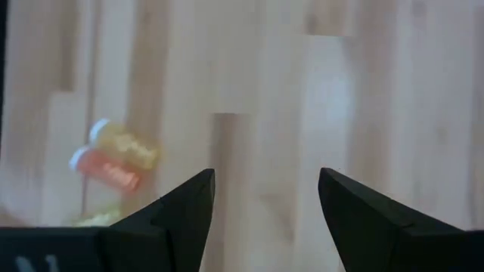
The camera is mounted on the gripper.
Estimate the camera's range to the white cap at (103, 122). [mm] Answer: Roughly 253 millimeters from the viewpoint.
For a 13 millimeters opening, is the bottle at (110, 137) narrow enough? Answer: no
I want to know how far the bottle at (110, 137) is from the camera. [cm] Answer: Somewhere near 25.1 centimeters.
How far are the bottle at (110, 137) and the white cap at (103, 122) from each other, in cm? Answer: It's about 1.8 centimeters.
